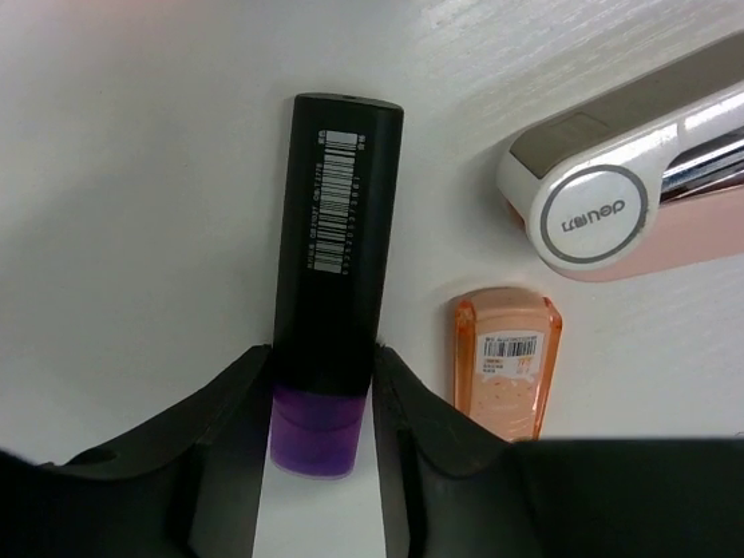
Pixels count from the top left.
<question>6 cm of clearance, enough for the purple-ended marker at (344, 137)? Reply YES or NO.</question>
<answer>YES</answer>
